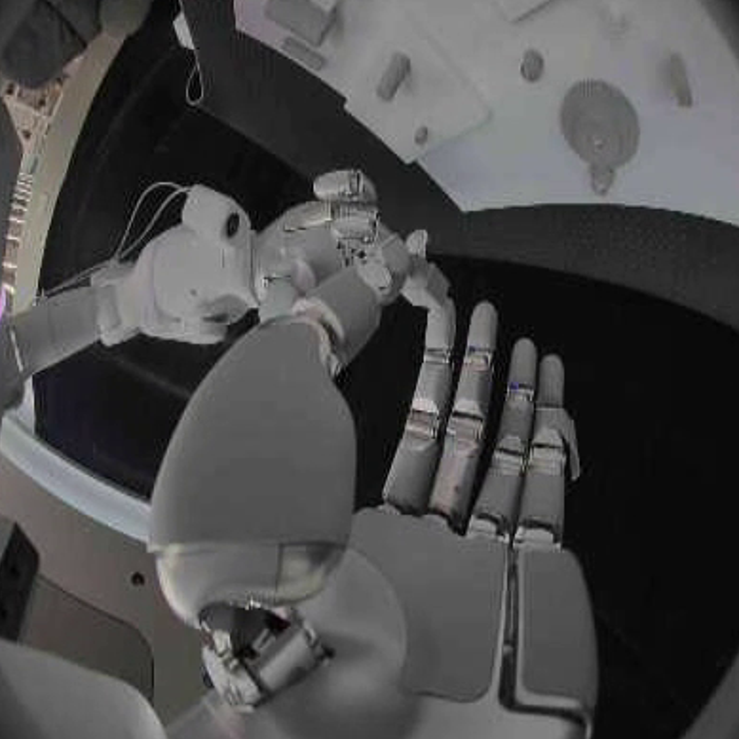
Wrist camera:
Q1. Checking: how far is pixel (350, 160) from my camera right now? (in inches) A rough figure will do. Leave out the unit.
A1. 17

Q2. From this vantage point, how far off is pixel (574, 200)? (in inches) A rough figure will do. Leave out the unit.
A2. 7

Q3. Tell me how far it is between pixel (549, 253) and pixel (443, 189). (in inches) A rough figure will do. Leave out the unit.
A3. 7

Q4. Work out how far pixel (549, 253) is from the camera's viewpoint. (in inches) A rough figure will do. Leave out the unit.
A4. 12

